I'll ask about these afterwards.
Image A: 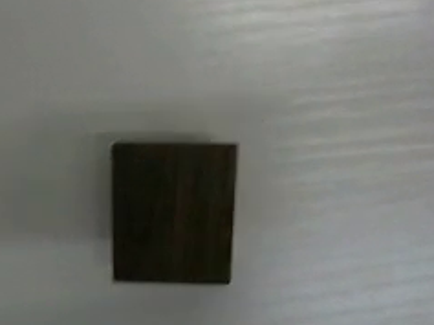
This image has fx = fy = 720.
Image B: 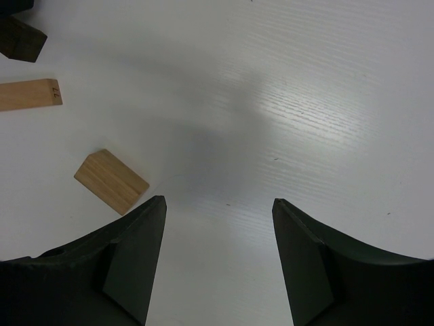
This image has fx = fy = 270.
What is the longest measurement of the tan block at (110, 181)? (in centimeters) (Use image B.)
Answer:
6.0 cm
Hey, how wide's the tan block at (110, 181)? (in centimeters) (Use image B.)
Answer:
4.0 cm
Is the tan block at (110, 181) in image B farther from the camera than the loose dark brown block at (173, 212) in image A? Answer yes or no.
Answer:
yes
